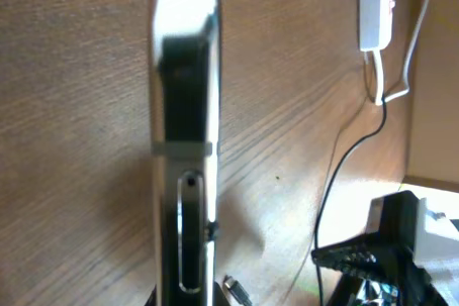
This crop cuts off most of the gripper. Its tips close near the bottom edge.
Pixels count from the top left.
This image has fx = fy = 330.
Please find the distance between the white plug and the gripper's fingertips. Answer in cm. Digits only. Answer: 44.5
